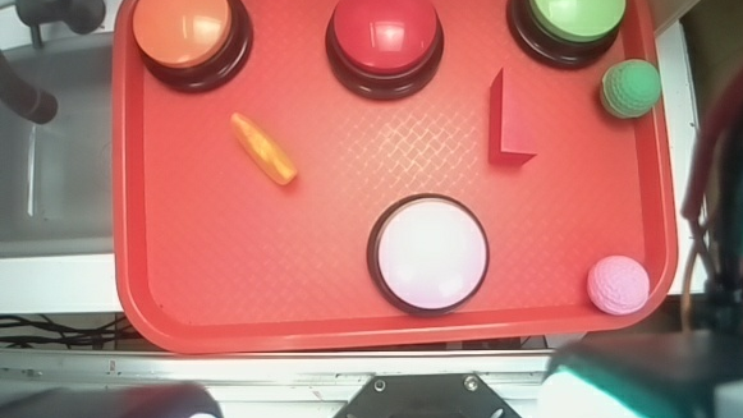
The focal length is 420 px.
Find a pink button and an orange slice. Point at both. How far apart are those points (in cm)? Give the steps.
Pink button: pixel (431, 255), depth ≈ 28.8 cm
Orange slice: pixel (264, 148), depth ≈ 30.2 cm
Gap across the image ≈ 14.2 cm
Depth gap = 30.2 - 28.8 = 1.4 cm
Total distance = √(gap across the image² + depth gap²) = √(14.2² + 1.4²) = 14.3 cm
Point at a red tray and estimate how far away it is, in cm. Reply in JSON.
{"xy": [320, 316], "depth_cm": 31.2}
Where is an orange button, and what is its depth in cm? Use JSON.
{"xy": [188, 18], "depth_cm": 29.3}
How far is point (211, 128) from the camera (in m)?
0.319
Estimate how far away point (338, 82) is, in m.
0.322
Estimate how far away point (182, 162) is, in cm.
31.8
